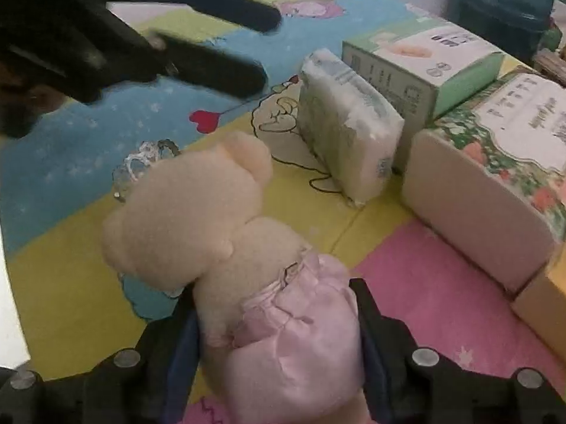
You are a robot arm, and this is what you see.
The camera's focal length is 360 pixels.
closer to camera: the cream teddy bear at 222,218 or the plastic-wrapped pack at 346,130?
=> the cream teddy bear
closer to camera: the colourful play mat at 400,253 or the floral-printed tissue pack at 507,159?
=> the floral-printed tissue pack
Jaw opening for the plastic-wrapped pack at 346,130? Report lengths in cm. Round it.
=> 8 cm
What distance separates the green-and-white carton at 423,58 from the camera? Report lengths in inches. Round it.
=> 7 in
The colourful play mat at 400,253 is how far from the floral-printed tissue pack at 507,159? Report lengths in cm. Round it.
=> 7 cm
